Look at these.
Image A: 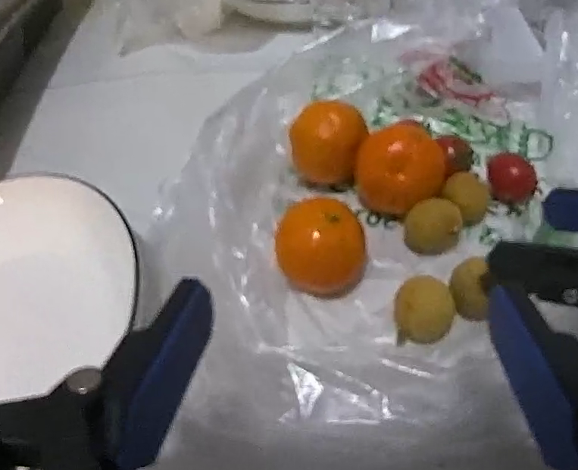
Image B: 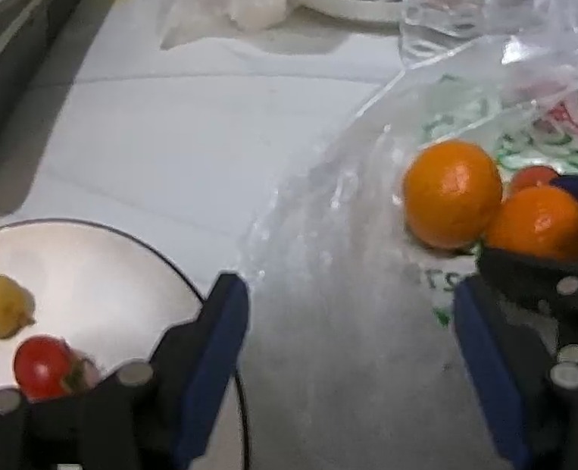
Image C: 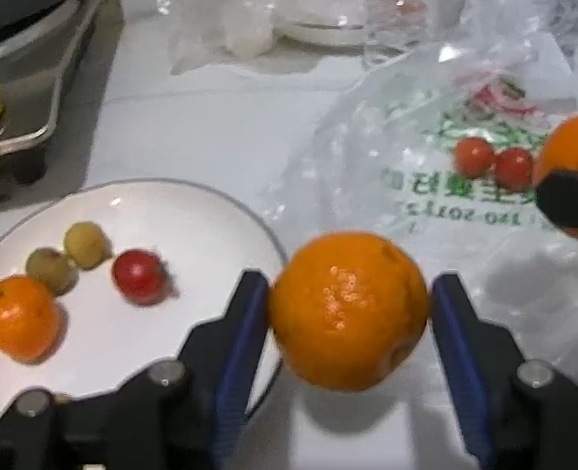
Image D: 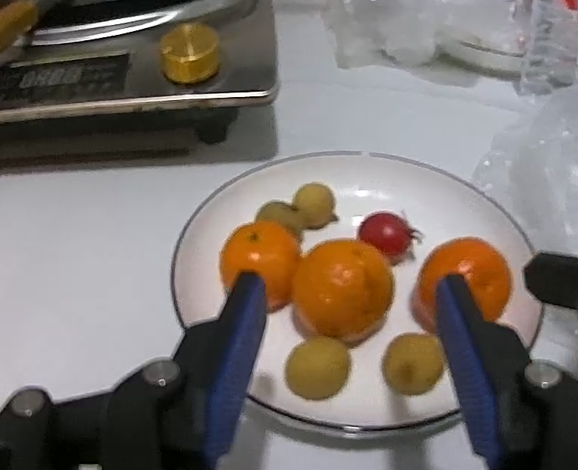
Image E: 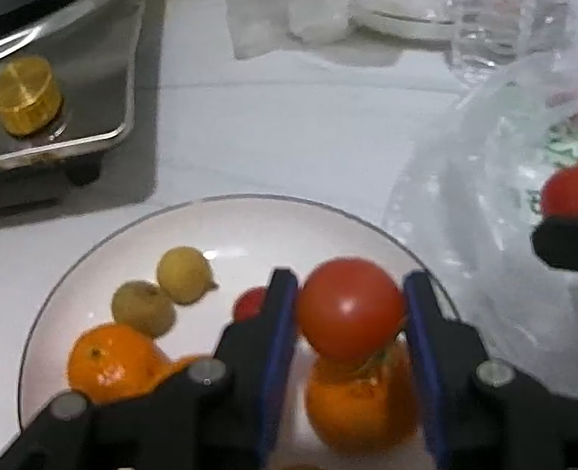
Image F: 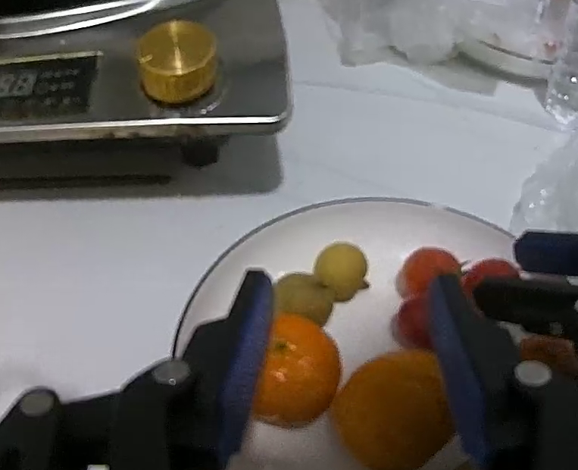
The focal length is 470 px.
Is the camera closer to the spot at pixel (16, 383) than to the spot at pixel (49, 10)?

Yep

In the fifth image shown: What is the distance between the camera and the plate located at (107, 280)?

203 millimeters

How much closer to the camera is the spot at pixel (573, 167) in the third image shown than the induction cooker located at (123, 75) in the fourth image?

165 millimeters

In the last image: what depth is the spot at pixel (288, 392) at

150 millimeters

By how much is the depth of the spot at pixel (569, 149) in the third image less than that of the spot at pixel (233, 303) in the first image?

59 millimeters

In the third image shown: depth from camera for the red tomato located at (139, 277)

213 millimeters

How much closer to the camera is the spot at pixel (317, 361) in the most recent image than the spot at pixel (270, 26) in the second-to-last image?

239 millimeters

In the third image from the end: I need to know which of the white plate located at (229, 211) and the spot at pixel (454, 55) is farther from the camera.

The spot at pixel (454, 55)

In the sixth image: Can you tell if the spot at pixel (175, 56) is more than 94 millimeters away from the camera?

Yep

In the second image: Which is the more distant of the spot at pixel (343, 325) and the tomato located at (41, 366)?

The spot at pixel (343, 325)

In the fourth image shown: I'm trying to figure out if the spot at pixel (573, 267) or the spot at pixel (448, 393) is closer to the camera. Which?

The spot at pixel (573, 267)

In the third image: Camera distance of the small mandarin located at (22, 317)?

187 millimeters

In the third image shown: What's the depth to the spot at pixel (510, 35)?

298 millimeters

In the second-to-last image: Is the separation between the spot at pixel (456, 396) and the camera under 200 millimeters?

Yep

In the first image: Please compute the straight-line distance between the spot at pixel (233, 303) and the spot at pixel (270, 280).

24 millimeters

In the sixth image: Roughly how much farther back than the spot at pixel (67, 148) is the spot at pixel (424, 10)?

94 millimeters

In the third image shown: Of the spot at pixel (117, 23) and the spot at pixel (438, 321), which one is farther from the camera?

The spot at pixel (117, 23)

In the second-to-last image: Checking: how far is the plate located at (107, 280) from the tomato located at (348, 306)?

136 millimeters

